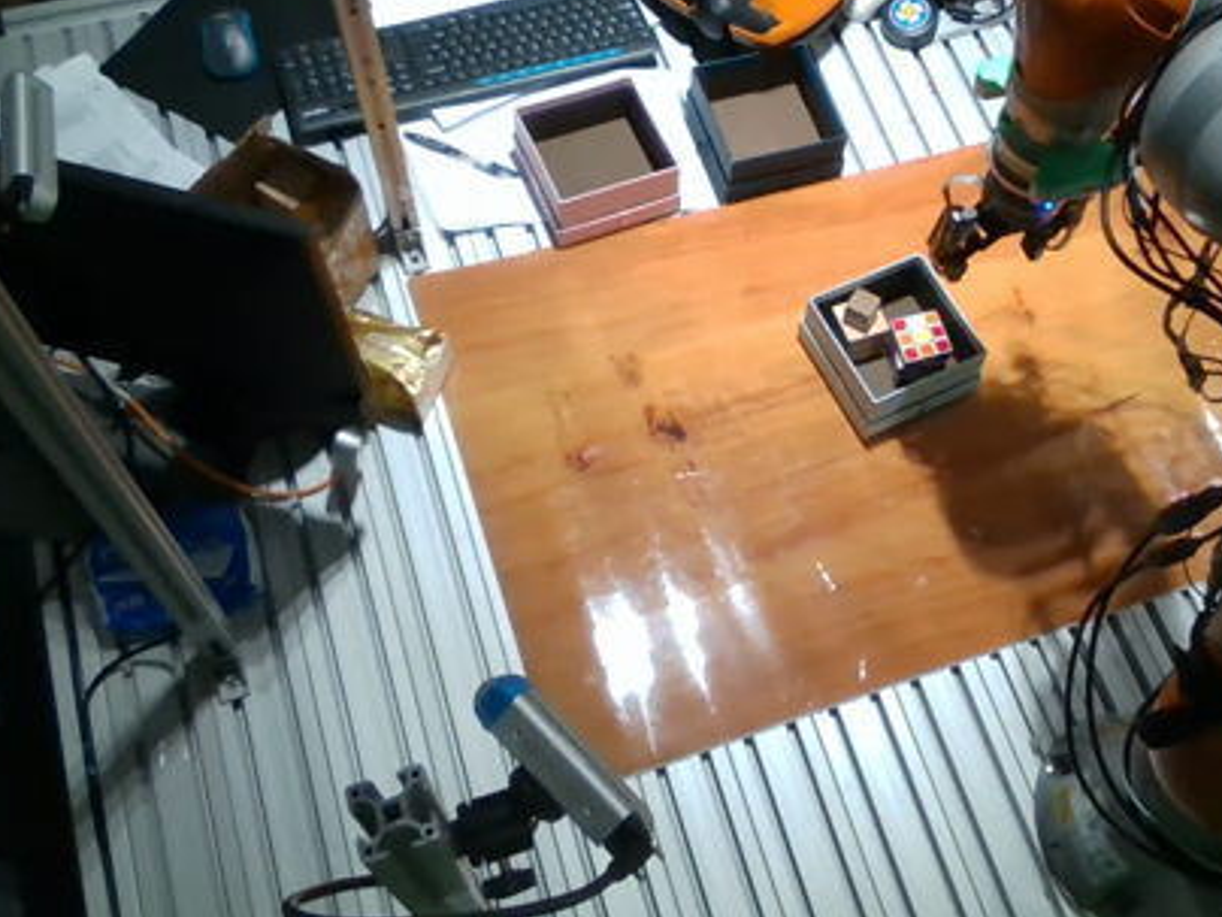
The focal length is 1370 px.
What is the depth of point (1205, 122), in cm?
84.5
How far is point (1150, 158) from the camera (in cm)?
89.8
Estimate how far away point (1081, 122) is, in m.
1.072
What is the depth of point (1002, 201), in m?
1.207
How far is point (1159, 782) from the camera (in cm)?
97.6
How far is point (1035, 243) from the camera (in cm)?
133.6
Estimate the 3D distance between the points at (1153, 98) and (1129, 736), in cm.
45.9
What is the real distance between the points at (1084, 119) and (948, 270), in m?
0.268
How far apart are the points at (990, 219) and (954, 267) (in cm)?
8.0
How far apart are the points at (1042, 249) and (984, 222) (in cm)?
11.0
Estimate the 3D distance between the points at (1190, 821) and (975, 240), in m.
0.550
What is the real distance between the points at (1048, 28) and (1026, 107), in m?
0.100
